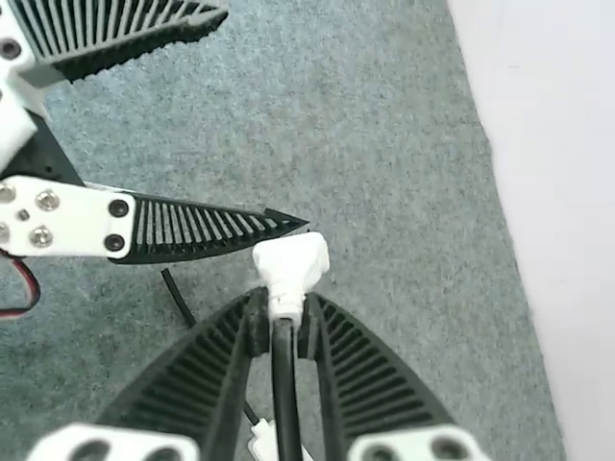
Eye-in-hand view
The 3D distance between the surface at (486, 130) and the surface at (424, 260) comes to 17.9 cm.
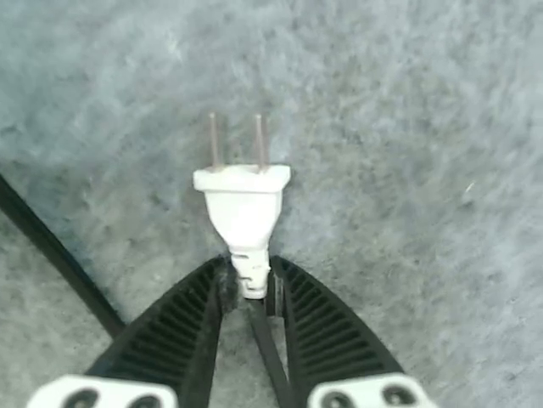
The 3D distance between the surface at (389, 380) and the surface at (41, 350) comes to 10.2 cm.
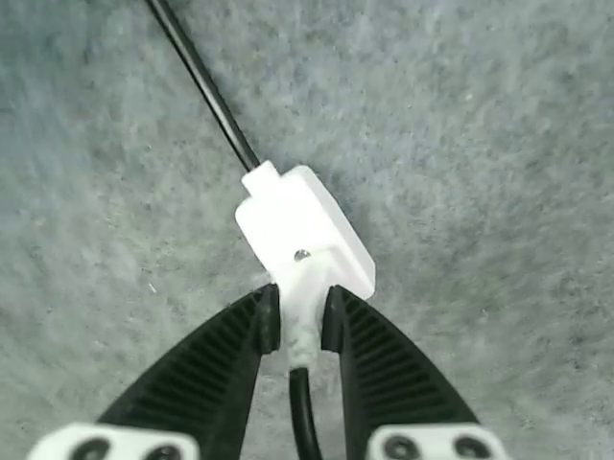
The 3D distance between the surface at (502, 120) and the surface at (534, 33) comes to 2.8 cm.
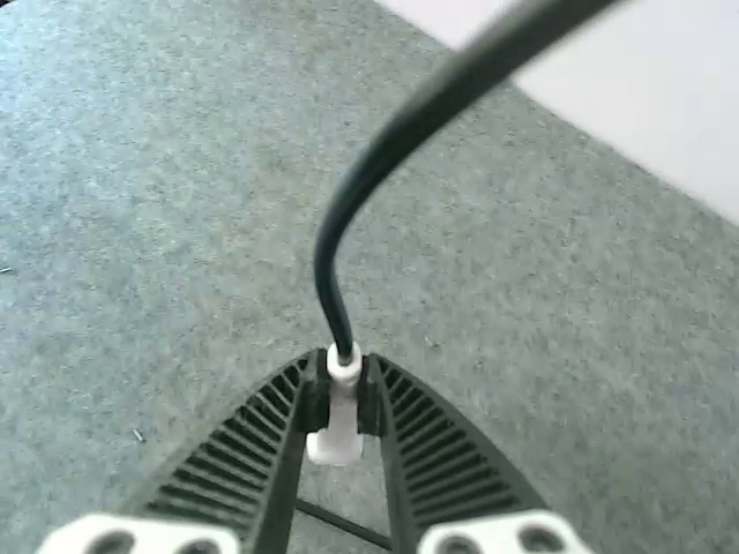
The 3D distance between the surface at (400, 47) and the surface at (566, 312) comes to 27.1 cm.
